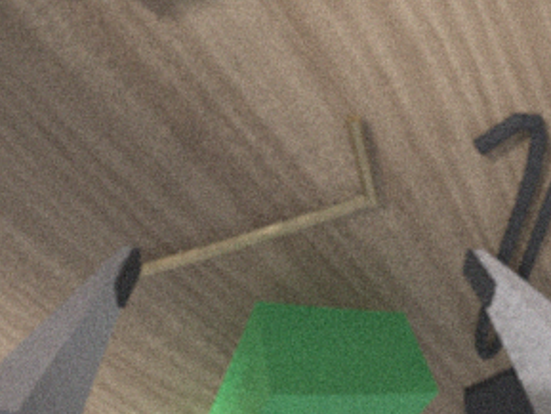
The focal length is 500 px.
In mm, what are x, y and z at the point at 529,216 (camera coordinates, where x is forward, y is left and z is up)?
(174, -97, -6)

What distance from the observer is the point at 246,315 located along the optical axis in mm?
180

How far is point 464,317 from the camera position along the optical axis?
204 mm

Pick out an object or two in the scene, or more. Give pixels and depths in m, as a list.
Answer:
- block [319,382]: 0.153 m
- tile [504,399]: 0.254 m
- hex key [288,224]: 0.153 m

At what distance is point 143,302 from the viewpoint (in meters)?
0.169

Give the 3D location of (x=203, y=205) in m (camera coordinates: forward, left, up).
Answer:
(0.148, 0.022, 0.000)

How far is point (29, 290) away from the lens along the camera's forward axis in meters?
0.161

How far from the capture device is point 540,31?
0.129 metres

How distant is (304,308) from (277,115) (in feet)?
0.255

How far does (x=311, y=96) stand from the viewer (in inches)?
5.19

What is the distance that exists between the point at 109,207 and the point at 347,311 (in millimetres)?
95

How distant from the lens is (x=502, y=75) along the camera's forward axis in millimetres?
136

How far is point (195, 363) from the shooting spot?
19.4 centimetres

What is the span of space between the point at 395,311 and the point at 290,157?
8.7cm
